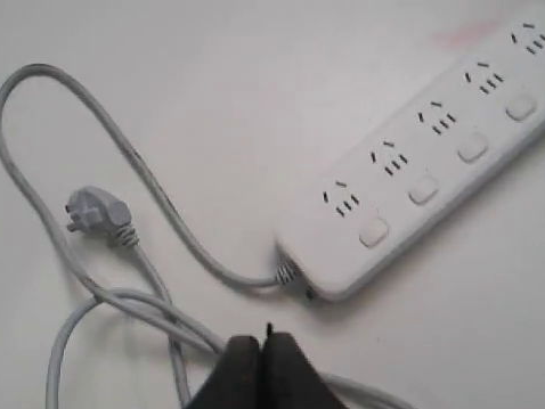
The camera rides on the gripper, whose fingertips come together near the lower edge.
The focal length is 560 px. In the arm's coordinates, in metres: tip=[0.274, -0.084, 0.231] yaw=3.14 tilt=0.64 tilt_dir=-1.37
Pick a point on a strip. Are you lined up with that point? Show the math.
Strip: pixel (441, 148)
Where the gripper would land if lowered straight down: (319, 399)
Offset right in the picture ≈ 0.086 m
Offset up in the picture ≈ 0.158 m
Picture right, in the arm's axes = (cos(yaw), sin(yaw)) = (cos(3.14), sin(3.14)) = (-1.000, 0.002)
Picture up, in the arm's axes = (-sin(yaw), cos(yaw)) = (-0.002, -1.000)
Move = offset right × picture right + offset up × picture up = 0.086 × (-1.000, 0.002) + 0.158 × (-0.002, -1.000) = (-0.086, -0.158) m
Target = tip + move = (0.274, -0.084) + (-0.086, -0.158) = (0.188, -0.242) m
Distance to move = √((-0.086)² + (-0.158)²) = 0.180 m
Lined up (within 0.02 m)? 0.180 ≥ 0.02, so no
